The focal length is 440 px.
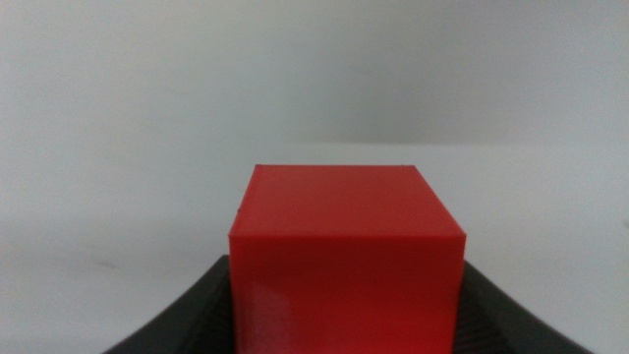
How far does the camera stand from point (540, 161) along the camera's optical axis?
196 millimetres

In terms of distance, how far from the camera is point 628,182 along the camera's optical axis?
0.196 m

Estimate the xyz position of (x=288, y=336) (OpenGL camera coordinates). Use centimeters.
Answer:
(-0.5, -3.7, -10.5)

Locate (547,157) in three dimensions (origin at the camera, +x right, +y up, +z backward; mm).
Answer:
(105, 9, -195)

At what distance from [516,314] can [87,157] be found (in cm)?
18.1

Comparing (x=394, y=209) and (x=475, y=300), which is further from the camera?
(x=394, y=209)

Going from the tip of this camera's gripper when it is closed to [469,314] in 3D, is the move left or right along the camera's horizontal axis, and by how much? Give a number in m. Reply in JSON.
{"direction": "right", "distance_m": 0.027}

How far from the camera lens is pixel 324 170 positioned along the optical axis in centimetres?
15.9

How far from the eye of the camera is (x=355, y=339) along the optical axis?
0.105 metres

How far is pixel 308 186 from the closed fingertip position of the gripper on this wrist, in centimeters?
3.7

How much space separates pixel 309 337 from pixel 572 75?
0.164 m

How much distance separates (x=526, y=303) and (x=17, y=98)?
24.5cm

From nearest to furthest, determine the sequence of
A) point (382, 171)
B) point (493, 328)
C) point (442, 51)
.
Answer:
point (493, 328), point (382, 171), point (442, 51)

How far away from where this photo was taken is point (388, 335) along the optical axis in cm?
10.5

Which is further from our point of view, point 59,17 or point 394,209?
point 59,17

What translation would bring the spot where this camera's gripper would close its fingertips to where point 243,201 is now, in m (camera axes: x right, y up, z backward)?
(-0.026, 0.026, -0.008)

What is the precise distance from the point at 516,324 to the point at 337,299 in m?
0.037

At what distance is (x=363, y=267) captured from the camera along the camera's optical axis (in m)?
0.101

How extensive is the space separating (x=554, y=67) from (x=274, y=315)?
164 millimetres

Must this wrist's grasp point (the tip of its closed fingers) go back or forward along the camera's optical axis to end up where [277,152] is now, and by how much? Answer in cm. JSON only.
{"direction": "forward", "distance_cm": 7.9}

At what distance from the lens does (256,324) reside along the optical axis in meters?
0.103

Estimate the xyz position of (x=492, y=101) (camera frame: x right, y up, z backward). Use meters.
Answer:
(0.080, 0.034, -0.193)

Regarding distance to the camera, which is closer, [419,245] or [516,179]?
[419,245]

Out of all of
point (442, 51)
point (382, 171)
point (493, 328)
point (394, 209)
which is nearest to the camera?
point (493, 328)

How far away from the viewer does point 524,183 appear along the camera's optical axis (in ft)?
0.646

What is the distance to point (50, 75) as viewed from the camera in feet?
0.638

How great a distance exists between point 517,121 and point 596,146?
0.120ft
